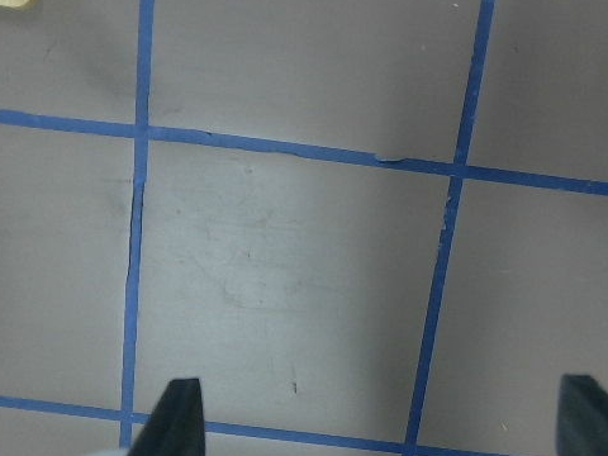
distance the surface at x=142, y=110 and the surface at x=234, y=44
Round it. 3 inches
From this vantage point, how far off is the surface at x=142, y=110? Round it. 18 inches
Give me the depth of the surface at x=466, y=85. Round it. 17 inches
